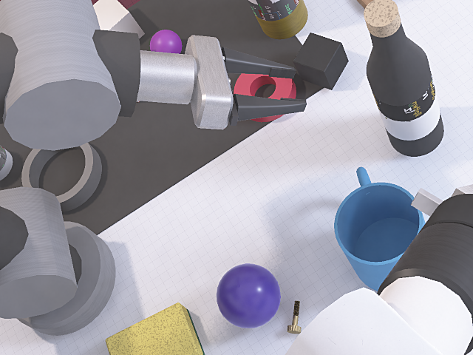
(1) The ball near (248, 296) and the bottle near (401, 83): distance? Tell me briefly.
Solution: 25.7 cm
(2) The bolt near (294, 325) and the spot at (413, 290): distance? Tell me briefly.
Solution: 43.5 cm
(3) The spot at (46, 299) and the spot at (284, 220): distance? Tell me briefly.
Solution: 26.9 cm
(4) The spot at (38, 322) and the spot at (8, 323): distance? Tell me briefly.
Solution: 7.3 cm
